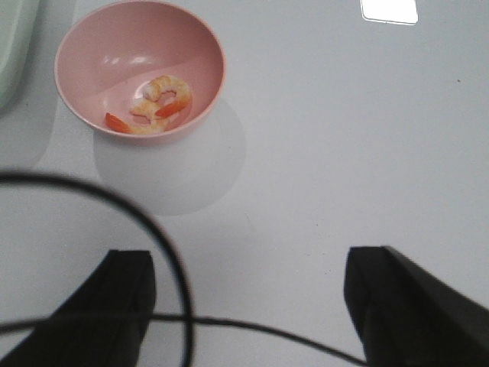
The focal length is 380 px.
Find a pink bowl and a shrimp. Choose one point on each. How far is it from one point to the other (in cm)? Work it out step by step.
Pink bowl: at (127, 43), depth: about 34.6 cm
Shrimp: at (166, 83), depth: about 35.3 cm
Difference across the image: about 4.8 cm
Depth difference = 35.3 - 34.6 = 0.7 cm
Straight-line distance = sqrt(difference across the image^2 + depth difference^2) = sqrt(4.8^2 + 0.7^2) = 4.9 cm
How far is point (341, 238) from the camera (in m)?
0.33
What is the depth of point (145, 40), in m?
0.35
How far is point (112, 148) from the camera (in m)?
0.34
